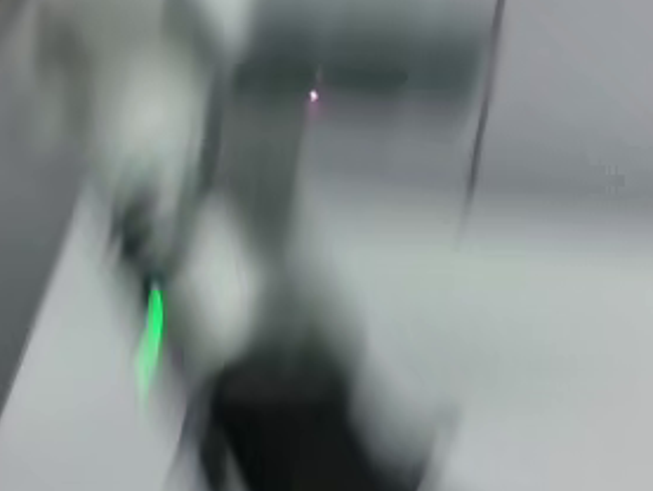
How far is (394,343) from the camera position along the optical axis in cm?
76.0

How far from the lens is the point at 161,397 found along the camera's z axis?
70.3cm

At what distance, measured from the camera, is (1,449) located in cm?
66.1

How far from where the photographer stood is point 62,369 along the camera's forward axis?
28.30 inches

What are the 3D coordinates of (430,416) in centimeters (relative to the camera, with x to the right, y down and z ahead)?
(5.1, 8.5, 70.9)

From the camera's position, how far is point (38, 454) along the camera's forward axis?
26.08 inches

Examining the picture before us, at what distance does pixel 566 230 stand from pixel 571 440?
180 mm

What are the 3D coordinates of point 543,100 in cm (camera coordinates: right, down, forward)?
(12.0, -8.0, 80.2)

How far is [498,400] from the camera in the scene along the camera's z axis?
0.73 m

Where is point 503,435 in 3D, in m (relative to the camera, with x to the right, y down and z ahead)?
(0.086, 0.093, 0.702)

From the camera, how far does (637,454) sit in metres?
0.70

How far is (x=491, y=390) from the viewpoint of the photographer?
732mm

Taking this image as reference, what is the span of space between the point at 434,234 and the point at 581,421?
0.591 ft

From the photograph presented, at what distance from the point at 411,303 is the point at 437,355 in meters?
0.05

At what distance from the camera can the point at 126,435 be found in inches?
26.69
